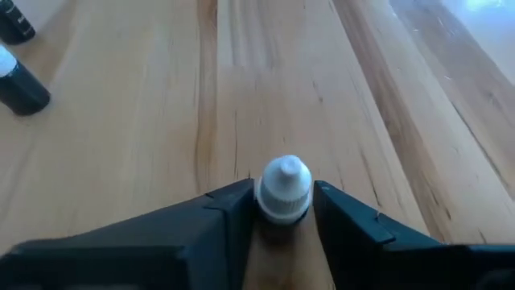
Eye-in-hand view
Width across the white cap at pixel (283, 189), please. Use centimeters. Roughly 1.7 centimeters.
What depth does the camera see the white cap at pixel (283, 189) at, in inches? The depth is 2.8 inches.
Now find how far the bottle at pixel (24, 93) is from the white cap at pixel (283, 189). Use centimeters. Roughly 14.1 centimeters.
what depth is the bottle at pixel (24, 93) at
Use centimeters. 12.8 centimeters.
